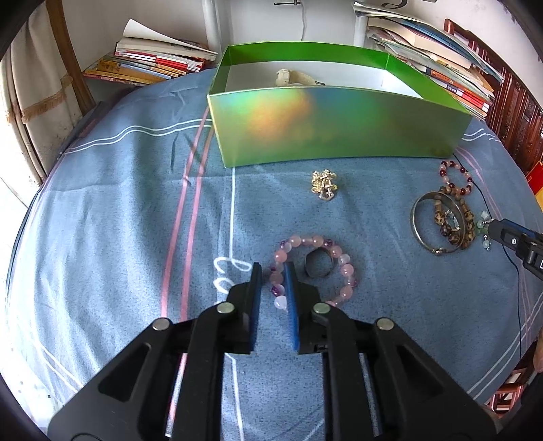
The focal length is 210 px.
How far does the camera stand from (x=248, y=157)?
0.571ft

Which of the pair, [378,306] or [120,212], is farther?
[120,212]

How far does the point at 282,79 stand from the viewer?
22.0cm

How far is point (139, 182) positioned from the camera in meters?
0.18

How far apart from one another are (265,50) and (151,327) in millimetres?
343

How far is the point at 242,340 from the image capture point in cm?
6.5

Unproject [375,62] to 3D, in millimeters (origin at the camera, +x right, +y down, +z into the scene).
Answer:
(179, -264, 254)

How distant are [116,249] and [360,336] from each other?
18.4cm

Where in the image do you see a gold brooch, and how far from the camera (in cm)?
(324, 185), 15.7 cm

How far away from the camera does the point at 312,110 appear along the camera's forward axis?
0.14 m

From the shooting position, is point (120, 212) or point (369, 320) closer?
point (369, 320)

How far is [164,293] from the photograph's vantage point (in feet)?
0.40

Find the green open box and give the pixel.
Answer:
[333,125]

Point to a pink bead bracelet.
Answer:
[342,267]

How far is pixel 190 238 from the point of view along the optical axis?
0.482ft

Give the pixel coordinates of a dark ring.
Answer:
(318,266)

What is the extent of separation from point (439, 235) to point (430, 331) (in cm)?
8.3

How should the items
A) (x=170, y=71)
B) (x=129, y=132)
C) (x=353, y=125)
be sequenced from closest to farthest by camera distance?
(x=353, y=125), (x=129, y=132), (x=170, y=71)

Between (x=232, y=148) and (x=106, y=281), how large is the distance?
0.15 m

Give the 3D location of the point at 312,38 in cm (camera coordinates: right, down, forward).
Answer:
(10.8, -46.8, 39.5)

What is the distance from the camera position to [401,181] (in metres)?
0.17
